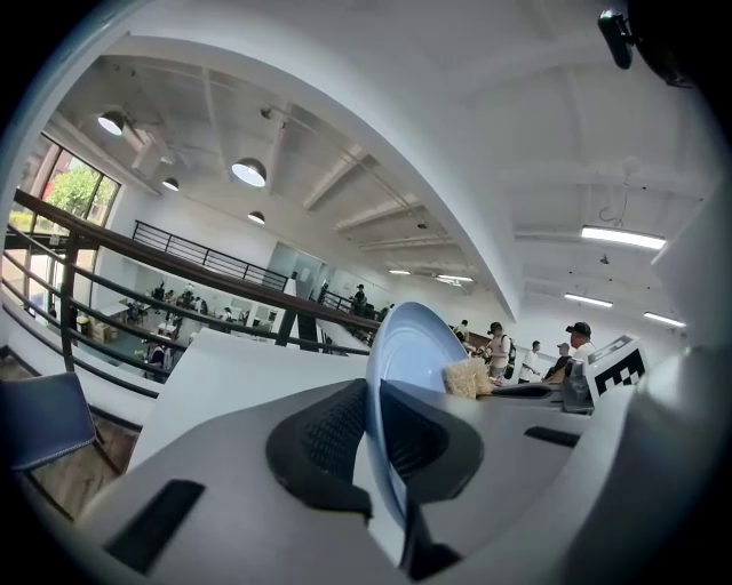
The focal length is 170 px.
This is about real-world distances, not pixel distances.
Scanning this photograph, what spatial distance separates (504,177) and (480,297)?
13.254 feet

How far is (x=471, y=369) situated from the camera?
17.7 cm

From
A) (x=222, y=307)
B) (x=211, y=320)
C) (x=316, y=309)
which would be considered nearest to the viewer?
(x=211, y=320)

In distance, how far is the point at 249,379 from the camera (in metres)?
0.447

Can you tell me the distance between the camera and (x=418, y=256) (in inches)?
232.98

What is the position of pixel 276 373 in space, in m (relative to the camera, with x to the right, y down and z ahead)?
(-0.317, 0.277, 0.550)

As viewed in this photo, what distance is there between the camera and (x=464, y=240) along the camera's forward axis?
5.785ft

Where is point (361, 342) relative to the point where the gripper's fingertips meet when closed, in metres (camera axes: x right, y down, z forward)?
(-0.085, 1.135, 4.229)

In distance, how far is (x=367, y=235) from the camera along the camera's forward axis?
6.112m

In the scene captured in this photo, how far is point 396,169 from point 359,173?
282.5 cm

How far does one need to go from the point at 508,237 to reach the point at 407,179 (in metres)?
2.690

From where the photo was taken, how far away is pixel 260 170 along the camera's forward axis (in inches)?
68.11

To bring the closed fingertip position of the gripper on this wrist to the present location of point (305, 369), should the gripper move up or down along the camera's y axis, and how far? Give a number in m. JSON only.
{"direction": "down", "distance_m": 0.254}

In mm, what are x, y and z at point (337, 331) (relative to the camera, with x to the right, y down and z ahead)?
(-773, 1033, 4857)

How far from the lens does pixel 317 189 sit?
4348 mm

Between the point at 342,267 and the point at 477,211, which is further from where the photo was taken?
the point at 342,267

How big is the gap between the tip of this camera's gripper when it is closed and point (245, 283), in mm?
874

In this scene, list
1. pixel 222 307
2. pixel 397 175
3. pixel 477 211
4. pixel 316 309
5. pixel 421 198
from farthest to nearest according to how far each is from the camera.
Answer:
pixel 222 307, pixel 477 211, pixel 421 198, pixel 397 175, pixel 316 309

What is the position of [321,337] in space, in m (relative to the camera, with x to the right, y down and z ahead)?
(-1.407, 1.368, 5.484)

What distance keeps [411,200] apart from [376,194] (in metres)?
0.934

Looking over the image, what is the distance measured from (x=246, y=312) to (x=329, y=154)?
528.5cm

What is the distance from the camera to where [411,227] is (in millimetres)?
4559

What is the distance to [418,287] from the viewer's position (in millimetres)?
6500

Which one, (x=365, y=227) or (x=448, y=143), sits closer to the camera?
(x=448, y=143)

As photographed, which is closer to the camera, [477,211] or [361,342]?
[477,211]

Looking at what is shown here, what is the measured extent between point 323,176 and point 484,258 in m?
4.026

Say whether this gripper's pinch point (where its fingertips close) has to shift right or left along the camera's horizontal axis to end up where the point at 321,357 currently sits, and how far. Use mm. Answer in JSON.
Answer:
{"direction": "left", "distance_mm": 232}
